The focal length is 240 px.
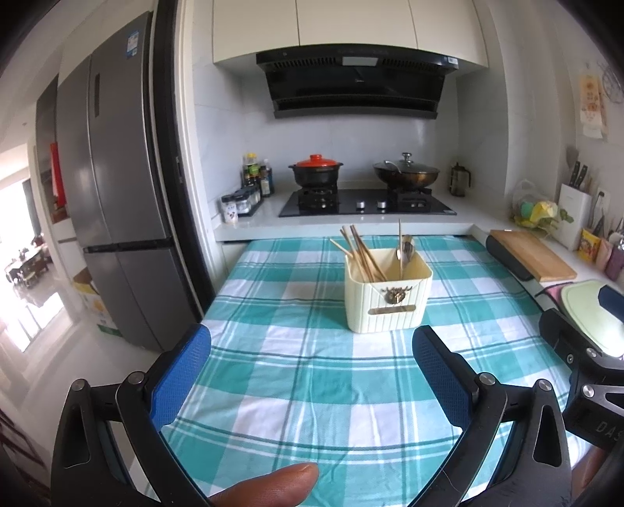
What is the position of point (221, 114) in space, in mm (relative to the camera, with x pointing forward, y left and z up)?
(900, 401, 656)

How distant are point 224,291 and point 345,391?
16.66 inches

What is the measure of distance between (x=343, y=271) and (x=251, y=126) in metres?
1.048

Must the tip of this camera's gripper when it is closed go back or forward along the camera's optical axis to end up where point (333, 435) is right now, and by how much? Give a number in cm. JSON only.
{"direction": "forward", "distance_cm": 15.3}

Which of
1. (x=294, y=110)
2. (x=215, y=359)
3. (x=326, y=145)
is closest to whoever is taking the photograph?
(x=215, y=359)

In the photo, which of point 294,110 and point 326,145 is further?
point 326,145

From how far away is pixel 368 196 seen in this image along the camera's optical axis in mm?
1134

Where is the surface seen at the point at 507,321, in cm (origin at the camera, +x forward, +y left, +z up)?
(41.6, -47.3, -15.0)

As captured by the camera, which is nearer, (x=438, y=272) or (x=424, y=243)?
(x=438, y=272)

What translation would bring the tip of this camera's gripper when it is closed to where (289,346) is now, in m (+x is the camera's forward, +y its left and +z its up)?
(0.321, 0.041, -0.139)

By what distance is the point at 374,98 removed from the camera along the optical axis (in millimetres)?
993

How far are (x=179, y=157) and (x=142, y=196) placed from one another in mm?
266

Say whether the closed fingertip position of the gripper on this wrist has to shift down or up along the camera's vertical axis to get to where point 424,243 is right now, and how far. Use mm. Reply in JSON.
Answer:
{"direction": "up", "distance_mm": 86}

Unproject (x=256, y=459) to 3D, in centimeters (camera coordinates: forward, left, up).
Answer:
(24.7, 7.7, -28.6)

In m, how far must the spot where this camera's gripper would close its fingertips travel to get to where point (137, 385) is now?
0.094

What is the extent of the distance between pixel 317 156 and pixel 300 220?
1.132 feet

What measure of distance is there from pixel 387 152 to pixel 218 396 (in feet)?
4.463

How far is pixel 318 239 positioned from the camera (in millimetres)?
866

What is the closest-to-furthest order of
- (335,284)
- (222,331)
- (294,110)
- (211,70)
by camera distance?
(222,331), (335,284), (211,70), (294,110)

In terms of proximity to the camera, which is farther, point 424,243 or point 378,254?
point 424,243

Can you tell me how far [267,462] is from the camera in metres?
0.244

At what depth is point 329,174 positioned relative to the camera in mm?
1027

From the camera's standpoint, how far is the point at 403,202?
3.300 feet

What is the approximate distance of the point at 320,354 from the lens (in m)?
0.428

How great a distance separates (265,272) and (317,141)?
894mm

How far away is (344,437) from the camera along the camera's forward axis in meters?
0.277

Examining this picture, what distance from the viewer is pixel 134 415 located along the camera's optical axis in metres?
0.046
